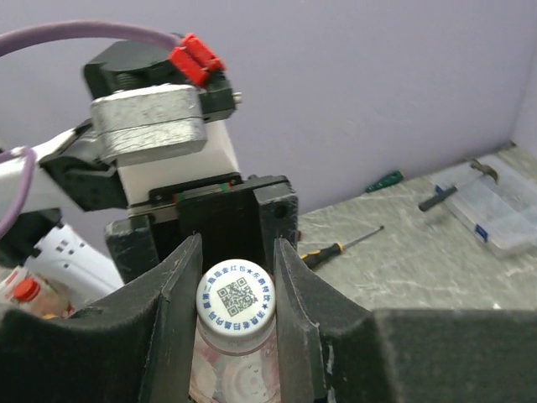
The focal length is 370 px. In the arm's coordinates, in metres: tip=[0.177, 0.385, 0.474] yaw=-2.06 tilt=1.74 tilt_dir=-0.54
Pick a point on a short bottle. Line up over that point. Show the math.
Short bottle: at (234, 361)
Where the gripper would land: below the image
Error right in the image ≈ -0.005 m
Error up in the image ≈ -0.041 m, after correcting for the viewing angle (in raw pixels, the point is above the landing spot)
Image right, in the arm's axes = (cos(yaw), sin(yaw)) = (cos(-2.06), sin(-2.06)) = (-0.470, -0.883)
Image up, in the arm's axes = (-sin(yaw), cos(yaw)) = (0.883, -0.470)
Move = error right × image right + error up × image up = -0.005 × (-0.470, -0.883) + (-0.041) × (0.883, -0.470) = (-0.034, 0.024) m
Goal = tip + move = (0.177, 0.385) + (-0.034, 0.024) = (0.143, 0.409) m
Distance to move = √((-0.034)² + 0.024²) = 0.042 m
Lined up already (within 0.02 m)? 0.042 ≥ 0.02, so no
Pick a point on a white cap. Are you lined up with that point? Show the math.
White cap: at (237, 289)
Where the gripper would land: below the image
Error right in the image ≈ 0.002 m
Error up in the image ≈ -0.026 m, after correcting for the viewing angle (in raw pixels, the point is above the landing spot)
Image right, in the arm's axes = (cos(yaw), sin(yaw)) = (cos(-2.06), sin(-2.06)) = (-0.470, -0.883)
Image up, in the arm's axes = (-sin(yaw), cos(yaw)) = (0.883, -0.470)
Move = error right × image right + error up × image up = 0.002 × (-0.470, -0.883) + (-0.026) × (0.883, -0.470) = (-0.024, 0.010) m
Goal = tip + move = (0.177, 0.385) + (-0.024, 0.010) = (0.153, 0.395) m
Distance to move = √((-0.024)² + 0.010²) = 0.026 m
Lined up (within 0.02 m)? 0.026 ≥ 0.02, so no
